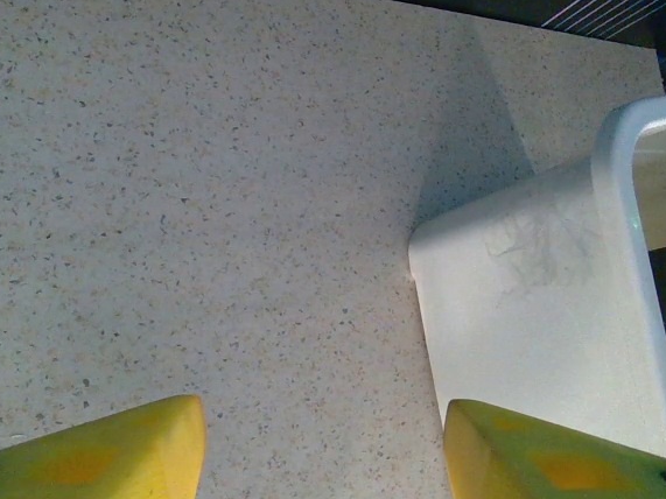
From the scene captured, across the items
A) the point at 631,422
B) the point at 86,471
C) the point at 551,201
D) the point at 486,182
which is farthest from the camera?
the point at 486,182

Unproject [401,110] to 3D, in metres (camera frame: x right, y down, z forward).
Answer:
(0.056, -0.114, 0.376)

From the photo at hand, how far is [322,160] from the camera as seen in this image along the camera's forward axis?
334 millimetres

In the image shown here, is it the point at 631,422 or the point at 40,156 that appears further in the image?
the point at 40,156

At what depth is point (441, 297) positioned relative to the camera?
1.062 feet

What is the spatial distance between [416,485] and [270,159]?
26.0 centimetres

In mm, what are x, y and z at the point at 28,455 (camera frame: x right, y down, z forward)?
(-45, 31, 65)

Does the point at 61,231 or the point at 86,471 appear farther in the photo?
the point at 61,231

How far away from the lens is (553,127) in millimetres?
465

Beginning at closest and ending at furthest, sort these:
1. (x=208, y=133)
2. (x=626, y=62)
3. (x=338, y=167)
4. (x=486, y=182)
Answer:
(x=208, y=133)
(x=338, y=167)
(x=486, y=182)
(x=626, y=62)

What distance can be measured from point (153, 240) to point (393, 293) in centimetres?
17.6

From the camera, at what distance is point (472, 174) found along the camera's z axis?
40.3cm

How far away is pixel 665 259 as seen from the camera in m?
0.29

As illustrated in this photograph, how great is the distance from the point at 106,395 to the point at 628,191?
278 millimetres

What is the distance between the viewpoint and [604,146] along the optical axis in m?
0.20

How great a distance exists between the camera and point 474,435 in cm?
7.7

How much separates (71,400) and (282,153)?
0.20 m

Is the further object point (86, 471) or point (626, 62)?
point (626, 62)

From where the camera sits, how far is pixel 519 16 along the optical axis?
0.46m

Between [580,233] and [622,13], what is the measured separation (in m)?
0.40

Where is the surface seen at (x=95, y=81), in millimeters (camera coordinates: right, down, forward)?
(-144, -102, 269)

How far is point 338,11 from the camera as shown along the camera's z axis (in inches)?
14.23

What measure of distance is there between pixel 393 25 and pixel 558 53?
0.21 metres
